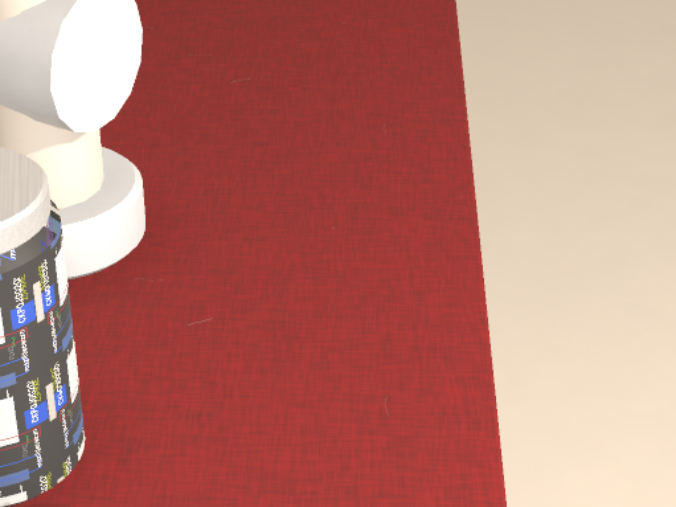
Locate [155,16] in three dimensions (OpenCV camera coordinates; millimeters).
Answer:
(-134, -174, 1144)

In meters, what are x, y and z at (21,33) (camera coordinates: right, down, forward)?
(-0.159, -0.111, 0.779)

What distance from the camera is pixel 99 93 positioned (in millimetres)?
815

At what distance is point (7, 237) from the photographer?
0.625 m

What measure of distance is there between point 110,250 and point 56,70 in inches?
4.66

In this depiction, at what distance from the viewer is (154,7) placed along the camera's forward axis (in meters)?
1.158

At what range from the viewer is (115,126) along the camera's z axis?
1000 mm

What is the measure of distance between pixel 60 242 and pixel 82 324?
0.533 ft

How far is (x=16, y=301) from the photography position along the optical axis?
63.8cm

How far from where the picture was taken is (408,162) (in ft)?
3.151

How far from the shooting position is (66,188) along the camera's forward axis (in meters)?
0.842

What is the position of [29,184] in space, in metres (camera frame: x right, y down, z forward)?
(-0.129, -0.029, 0.647)

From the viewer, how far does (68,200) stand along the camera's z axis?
84.6 centimetres

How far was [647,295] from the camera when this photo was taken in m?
2.068
